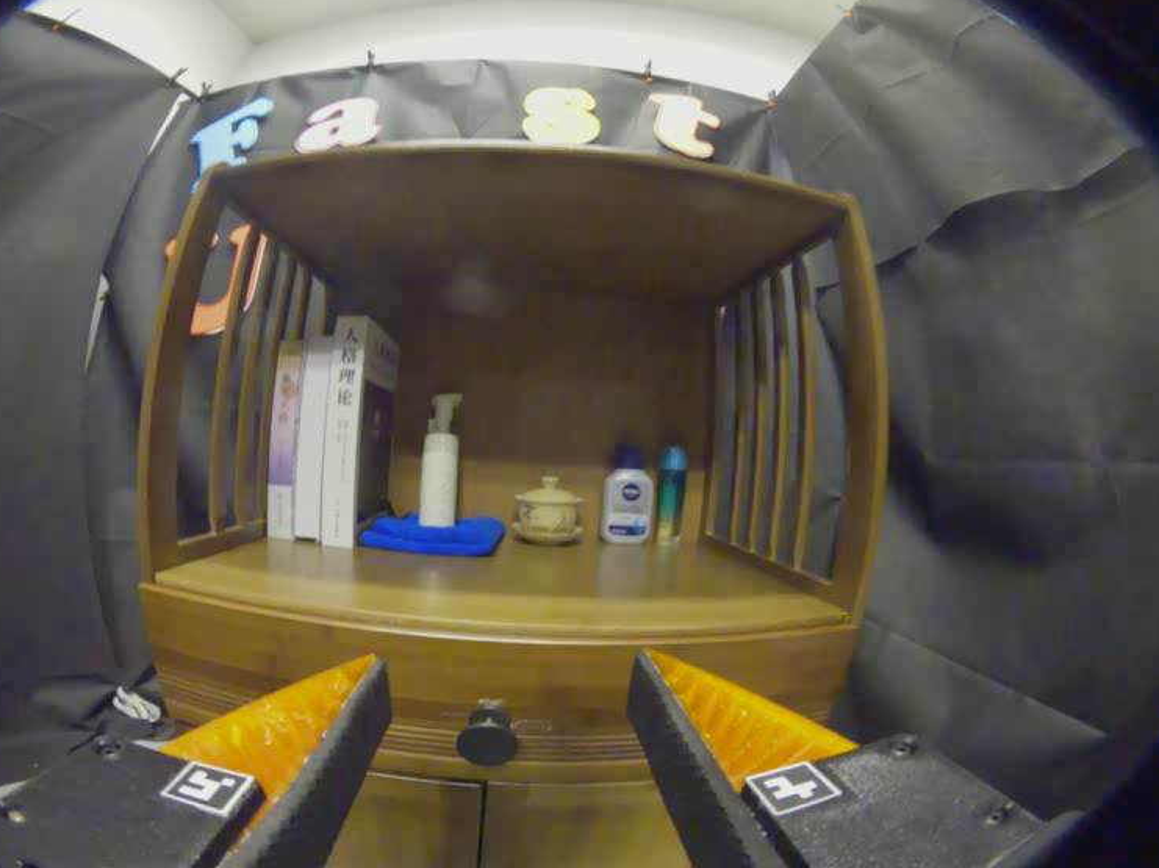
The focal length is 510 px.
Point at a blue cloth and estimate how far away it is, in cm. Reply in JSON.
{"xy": [463, 538], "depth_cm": 52.5}
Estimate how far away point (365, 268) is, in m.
0.582
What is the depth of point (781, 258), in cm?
45.0
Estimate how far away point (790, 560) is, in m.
0.418
